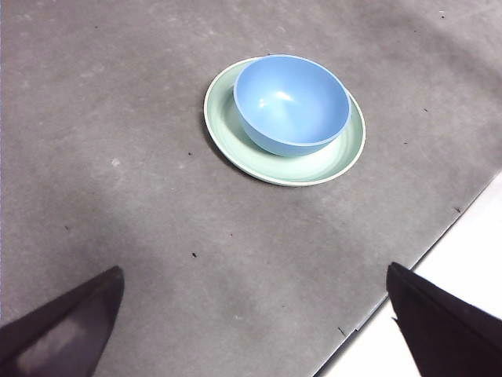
Give the end-effector-frame move to the bowl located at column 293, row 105, all three parts. Give it in millimeters. Answer: 46 millimetres right; 11 millimetres up; 365 millimetres forward
How far forward of the tool tip is the green plate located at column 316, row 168, along the tool axis in millimeters? Answer: 301 millimetres
How should I move, left or right, to get my gripper in line with the green plate? Answer: right
